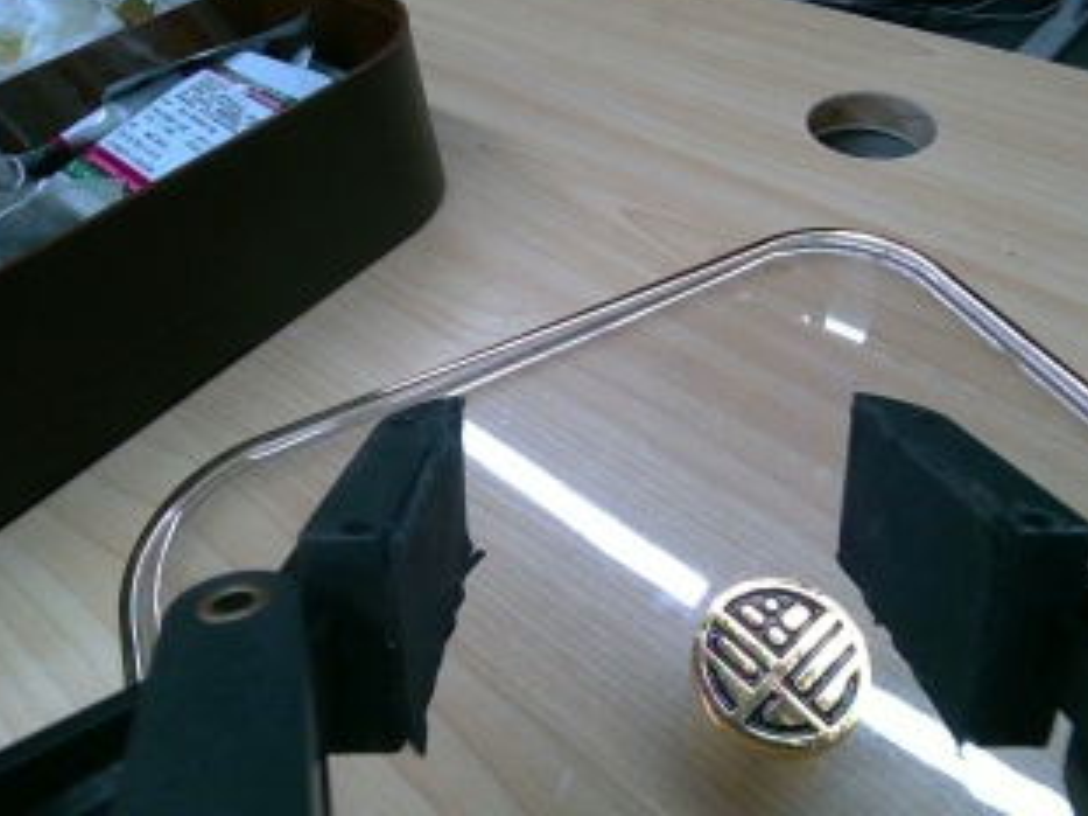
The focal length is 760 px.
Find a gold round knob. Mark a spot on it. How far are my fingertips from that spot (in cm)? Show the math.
Where the fingertips would meet: pixel (650, 439), depth ~ 11.2 cm
Gold round knob: pixel (778, 642), depth ~ 14.2 cm
Forward = object depth - fingertip depth = 14.2 - 11.2 = 3.0 cm
Right of the fingertips ~ 2.6 cm
Down from the fingertips ~ 4.0 cm
Straight-line distance = sqrt(forward**2 + right**2 + down**2) = sqrt(3.0**2 + 2.6**2 + 4.0**2) = 5.6 cm
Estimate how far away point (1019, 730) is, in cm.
7.6
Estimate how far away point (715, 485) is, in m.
0.202
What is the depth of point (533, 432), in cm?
21.7
